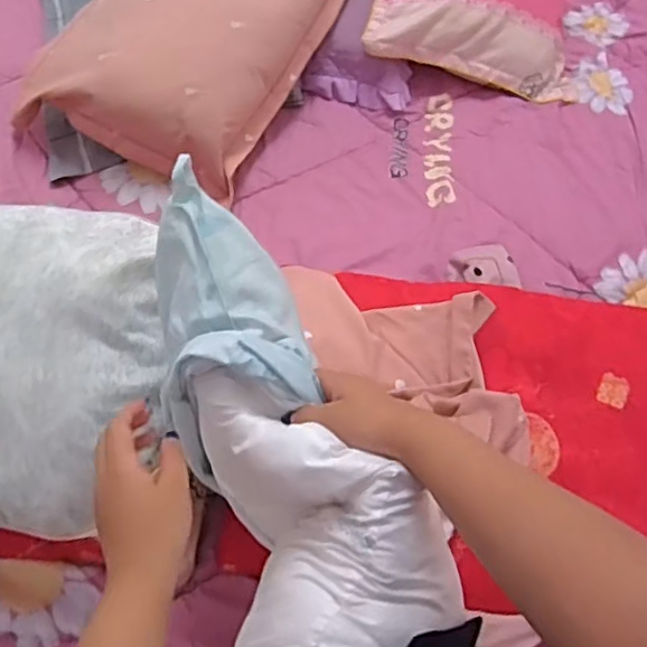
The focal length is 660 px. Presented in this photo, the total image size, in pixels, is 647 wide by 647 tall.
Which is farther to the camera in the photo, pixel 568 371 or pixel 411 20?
pixel 411 20

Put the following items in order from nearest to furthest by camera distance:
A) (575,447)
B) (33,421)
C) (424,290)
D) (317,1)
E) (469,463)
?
(469,463) → (33,421) → (575,447) → (424,290) → (317,1)

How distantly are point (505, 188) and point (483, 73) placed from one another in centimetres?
22.7

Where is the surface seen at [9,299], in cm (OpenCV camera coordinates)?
(-32.4, -3.0, 68.0)

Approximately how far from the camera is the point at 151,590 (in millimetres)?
443

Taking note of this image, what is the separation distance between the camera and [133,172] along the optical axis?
1039mm

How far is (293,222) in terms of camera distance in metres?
1.018

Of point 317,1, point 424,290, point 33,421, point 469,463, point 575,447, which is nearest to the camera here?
point 469,463

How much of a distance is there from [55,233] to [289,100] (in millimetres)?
525

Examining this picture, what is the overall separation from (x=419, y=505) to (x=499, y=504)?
0.079 m

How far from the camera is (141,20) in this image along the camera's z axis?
3.093ft

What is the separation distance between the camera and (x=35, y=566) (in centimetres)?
81.5

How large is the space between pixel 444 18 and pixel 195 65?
17.04 inches

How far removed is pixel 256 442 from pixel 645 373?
0.570 m

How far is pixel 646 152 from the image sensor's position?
3.528ft

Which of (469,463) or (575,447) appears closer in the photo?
(469,463)

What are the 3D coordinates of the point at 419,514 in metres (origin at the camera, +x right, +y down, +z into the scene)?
(0.066, 0.128, 0.502)

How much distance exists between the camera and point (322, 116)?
3.656ft

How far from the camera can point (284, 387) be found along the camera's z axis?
1.770 ft

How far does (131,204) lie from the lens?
3.396ft

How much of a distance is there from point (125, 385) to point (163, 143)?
42.9 cm

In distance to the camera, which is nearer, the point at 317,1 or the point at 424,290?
the point at 424,290

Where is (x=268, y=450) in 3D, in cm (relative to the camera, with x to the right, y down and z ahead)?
(-4.2, 8.8, 51.3)
